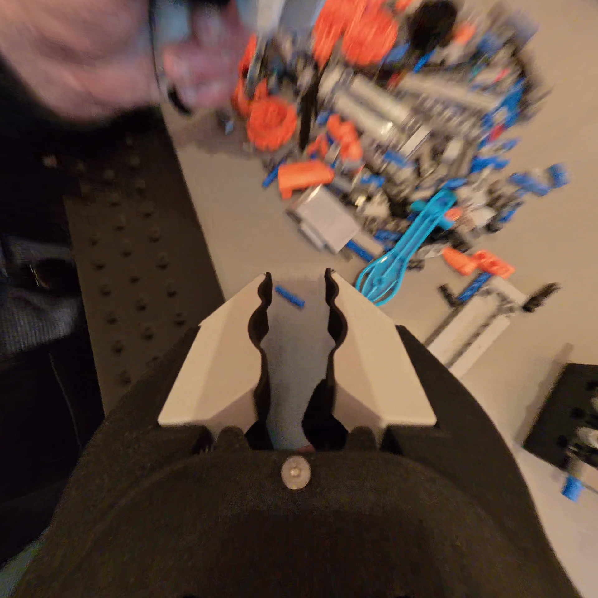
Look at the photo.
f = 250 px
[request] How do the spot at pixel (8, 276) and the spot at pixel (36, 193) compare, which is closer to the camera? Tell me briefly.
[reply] The spot at pixel (8, 276).
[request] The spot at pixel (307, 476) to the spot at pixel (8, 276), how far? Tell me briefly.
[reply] About 230 mm apart.
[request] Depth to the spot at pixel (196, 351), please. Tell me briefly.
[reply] Estimated at 81 mm.
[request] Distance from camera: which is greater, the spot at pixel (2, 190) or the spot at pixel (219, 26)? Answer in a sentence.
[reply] The more distant is the spot at pixel (2, 190).
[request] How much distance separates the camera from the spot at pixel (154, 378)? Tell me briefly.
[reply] Approximately 72 mm.
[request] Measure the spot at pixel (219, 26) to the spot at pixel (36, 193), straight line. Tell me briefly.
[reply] About 188 mm, straight-line.
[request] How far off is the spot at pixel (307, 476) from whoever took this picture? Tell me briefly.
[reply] Estimated at 51 mm.
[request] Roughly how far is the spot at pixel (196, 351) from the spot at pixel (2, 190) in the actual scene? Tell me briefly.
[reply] Somewhere around 224 mm.
